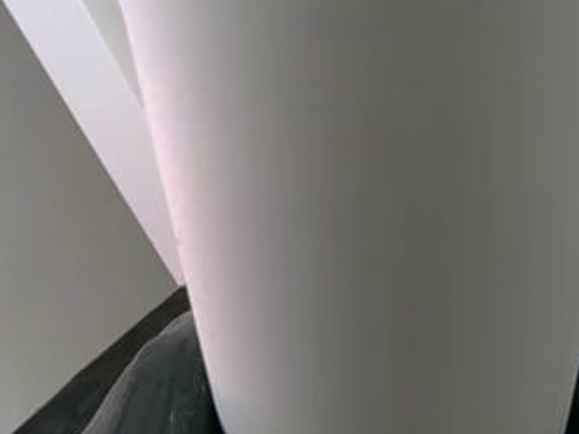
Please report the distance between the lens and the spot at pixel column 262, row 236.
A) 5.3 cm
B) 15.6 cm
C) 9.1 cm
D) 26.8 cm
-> A)
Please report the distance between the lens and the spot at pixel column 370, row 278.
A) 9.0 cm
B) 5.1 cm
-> B)
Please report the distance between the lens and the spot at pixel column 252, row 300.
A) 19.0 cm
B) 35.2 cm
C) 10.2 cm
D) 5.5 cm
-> D)
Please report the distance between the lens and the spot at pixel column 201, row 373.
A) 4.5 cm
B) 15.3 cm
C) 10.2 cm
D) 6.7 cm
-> D)
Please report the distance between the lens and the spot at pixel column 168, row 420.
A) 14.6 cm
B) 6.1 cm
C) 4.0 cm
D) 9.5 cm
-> B)
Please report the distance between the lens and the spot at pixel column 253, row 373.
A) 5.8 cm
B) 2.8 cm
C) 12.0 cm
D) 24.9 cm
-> A)
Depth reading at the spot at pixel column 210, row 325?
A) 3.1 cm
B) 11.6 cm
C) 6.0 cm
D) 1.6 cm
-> C)
